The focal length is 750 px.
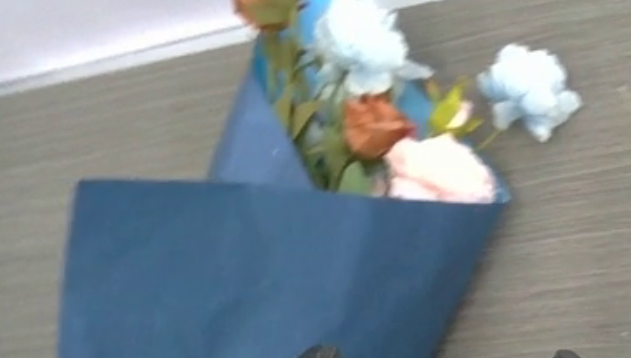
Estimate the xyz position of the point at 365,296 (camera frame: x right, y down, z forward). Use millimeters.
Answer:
(27, 62, 398)

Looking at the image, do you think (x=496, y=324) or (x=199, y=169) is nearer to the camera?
(x=496, y=324)

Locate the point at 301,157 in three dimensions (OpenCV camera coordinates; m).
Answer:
(-0.007, -0.013, 0.487)

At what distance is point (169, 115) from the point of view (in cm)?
66.3

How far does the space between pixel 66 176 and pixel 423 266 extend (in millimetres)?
386

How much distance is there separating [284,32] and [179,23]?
0.20 meters

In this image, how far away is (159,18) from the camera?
0.68 metres

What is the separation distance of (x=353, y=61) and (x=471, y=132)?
10.4 cm

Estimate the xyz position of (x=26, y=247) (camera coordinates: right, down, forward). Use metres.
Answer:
(-0.237, 0.061, 0.679)

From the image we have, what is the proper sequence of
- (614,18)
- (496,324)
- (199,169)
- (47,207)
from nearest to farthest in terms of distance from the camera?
1. (496,324)
2. (614,18)
3. (199,169)
4. (47,207)

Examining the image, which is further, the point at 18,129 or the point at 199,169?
the point at 18,129

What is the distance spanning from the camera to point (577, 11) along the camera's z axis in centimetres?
52.5

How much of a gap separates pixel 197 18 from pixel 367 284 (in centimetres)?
35.6

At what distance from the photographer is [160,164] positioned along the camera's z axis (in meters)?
0.65

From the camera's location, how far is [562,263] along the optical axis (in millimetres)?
460

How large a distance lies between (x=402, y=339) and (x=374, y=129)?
0.421 ft

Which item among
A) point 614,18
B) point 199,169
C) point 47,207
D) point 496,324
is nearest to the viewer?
point 496,324

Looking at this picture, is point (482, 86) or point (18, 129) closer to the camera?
point (482, 86)

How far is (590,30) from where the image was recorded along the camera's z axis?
1.687ft

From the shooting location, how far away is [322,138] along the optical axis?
0.48 m

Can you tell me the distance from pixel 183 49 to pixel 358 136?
26.7 cm

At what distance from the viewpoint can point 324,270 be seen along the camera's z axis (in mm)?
386

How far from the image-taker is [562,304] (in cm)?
45.0
